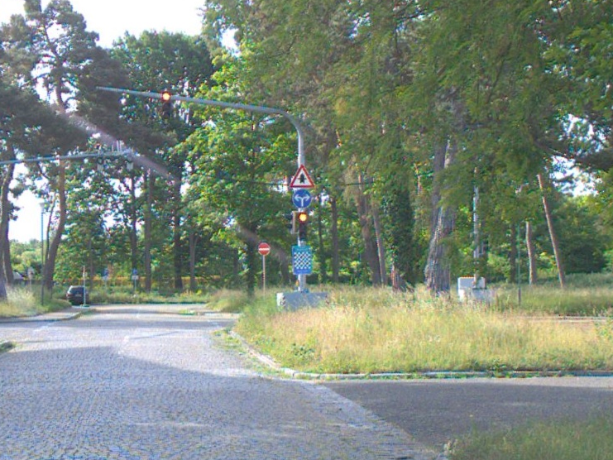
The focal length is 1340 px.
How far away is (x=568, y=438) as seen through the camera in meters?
11.0

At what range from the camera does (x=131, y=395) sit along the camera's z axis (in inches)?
707

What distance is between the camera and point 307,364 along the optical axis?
24.4m

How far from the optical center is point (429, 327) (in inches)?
1030

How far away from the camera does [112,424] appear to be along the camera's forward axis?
14338 mm

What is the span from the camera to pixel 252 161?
239 feet

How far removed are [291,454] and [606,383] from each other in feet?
29.9

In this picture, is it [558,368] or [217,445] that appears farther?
[558,368]

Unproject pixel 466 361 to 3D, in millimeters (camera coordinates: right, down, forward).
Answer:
(2653, 2116, 22651)

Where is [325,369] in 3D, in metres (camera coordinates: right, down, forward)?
(0.32, 2.28, 23.03)

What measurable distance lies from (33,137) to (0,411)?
46.4 metres

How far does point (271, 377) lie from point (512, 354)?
13.6 ft

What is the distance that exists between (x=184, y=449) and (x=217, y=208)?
60295 mm

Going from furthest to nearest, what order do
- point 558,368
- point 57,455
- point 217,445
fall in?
point 558,368
point 217,445
point 57,455

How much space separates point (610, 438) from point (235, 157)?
62295 mm

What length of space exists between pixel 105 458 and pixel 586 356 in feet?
44.6

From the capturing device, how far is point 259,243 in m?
67.5

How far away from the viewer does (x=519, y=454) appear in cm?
1050

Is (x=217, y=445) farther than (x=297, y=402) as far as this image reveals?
No

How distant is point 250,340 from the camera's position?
3432 centimetres

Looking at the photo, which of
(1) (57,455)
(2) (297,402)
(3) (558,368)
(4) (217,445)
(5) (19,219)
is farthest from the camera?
(5) (19,219)

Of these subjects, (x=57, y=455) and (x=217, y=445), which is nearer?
(x=57, y=455)

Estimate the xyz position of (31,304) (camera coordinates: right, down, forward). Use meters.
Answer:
(-13.52, 3.51, 64.92)
